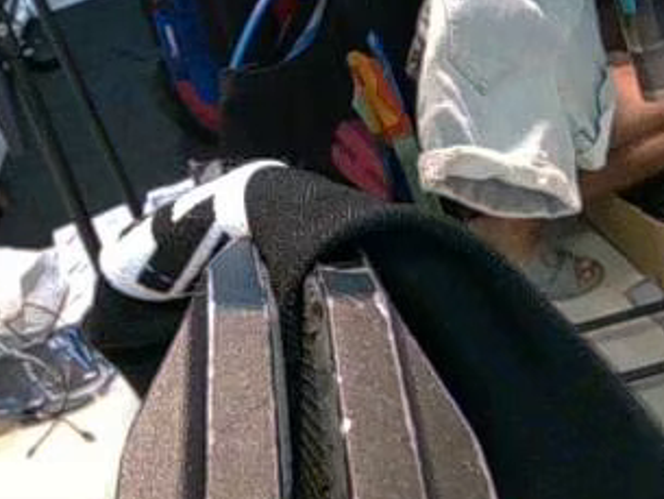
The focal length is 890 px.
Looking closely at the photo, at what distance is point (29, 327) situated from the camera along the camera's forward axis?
1534 millimetres

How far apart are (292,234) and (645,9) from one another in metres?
0.939

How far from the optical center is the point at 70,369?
1512mm

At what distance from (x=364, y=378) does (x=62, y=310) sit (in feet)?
5.309

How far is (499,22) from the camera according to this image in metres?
0.749

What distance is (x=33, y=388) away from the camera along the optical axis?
4.877ft

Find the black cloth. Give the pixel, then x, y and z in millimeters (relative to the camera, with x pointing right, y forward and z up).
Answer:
(536, 434), at (23, 109, -21)

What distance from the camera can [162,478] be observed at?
72 mm

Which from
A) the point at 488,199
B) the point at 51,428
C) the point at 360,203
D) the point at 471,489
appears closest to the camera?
the point at 471,489

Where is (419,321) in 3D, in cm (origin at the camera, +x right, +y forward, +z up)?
(1.0, 10.5, -0.8)

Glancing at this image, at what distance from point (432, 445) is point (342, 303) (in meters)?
0.016

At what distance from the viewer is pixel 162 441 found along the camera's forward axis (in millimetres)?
75

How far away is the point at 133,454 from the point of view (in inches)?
2.95

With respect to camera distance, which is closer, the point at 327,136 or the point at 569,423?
the point at 569,423

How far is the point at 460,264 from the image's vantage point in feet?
0.344

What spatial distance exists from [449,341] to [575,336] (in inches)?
0.57

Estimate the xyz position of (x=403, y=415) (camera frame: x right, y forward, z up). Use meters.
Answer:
(0.006, 0.076, -0.014)

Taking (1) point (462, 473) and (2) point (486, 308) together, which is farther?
(2) point (486, 308)
